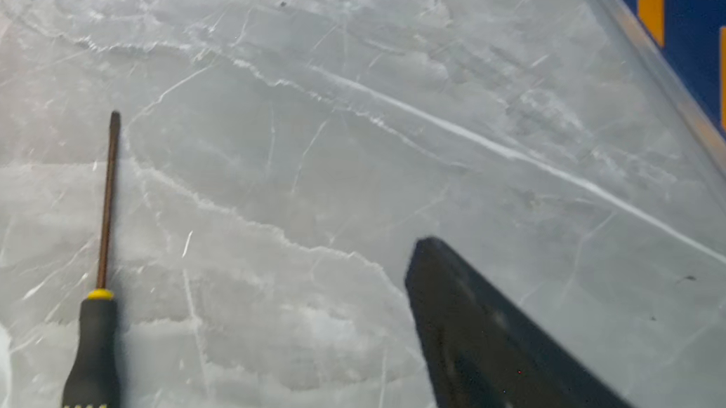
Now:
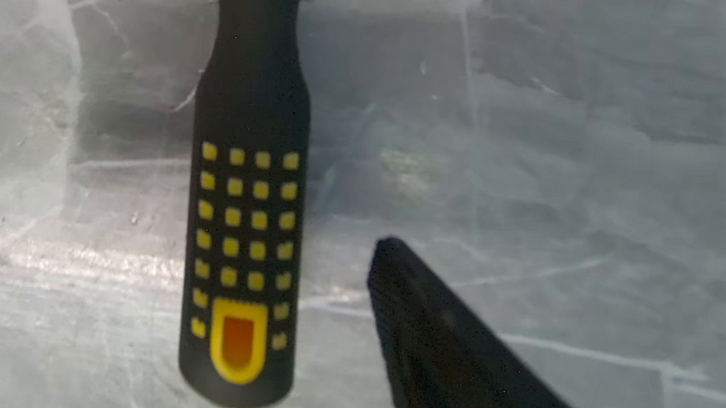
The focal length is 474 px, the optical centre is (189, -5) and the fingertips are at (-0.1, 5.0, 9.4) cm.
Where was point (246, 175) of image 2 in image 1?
out of view
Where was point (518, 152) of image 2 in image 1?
out of view
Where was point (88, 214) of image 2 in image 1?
out of view
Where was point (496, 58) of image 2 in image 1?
[213, 353]
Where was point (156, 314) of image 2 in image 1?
out of view
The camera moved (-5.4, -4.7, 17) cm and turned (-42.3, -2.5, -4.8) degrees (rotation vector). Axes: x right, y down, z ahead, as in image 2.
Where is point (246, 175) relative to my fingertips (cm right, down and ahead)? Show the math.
In image 1: out of view, so can't triangulate
Depth ~ 9.6 cm
Right of the camera ~ 1.2 cm
Down from the camera ~ 3.4 cm
Offset = (right, down, depth) - fingertips = (1.2, 3.4, 9.6) - (-0.1, 5.0, 9.4) = (1.3, -1.6, 0.2) cm
Would the fingertips close on that exact spot? maybe
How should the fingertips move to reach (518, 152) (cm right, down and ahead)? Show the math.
In image 1: out of view, so can't triangulate
Depth ~ 11.1 cm
Right of the camera ~ 7.7 cm
Down from the camera ~ 3.5 cm
Offset = (right, down, depth) - fingertips = (7.7, 3.5, 11.1) - (-0.1, 5.0, 9.4) = (7.8, -1.5, 1.7) cm
Would the fingertips close on that exact spot? no
